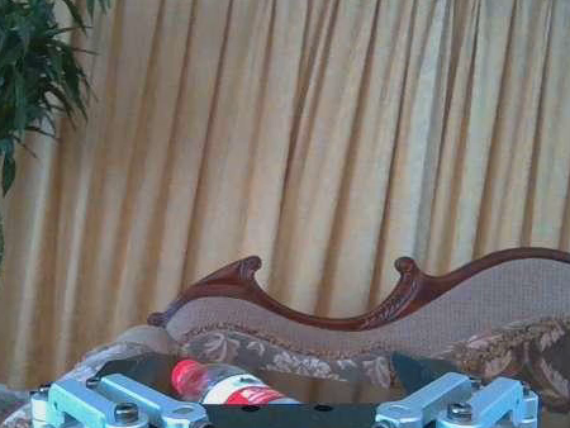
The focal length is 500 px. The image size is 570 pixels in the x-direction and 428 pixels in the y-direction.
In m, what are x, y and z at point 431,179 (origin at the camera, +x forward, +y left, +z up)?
(2.389, -0.677, 0.158)

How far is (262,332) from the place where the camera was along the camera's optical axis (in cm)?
162.8

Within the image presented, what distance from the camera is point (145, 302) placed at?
2308mm

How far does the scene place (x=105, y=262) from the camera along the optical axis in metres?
2.30

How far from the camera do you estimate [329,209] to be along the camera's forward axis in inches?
92.92

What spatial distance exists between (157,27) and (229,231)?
1.01m

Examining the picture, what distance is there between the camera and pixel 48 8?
178.0cm

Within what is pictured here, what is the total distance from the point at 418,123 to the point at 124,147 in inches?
53.98

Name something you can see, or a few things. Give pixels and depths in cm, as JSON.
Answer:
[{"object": "bottle", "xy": [233, 388], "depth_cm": 37.2}]

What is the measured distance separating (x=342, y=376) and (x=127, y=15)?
1.88 metres

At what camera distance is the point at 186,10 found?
2362 mm

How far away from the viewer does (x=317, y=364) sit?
156.5 centimetres

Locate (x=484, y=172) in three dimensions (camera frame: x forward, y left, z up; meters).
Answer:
(2.423, -0.932, 0.189)

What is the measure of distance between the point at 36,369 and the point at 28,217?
2.360 ft

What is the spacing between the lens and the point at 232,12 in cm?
238.3
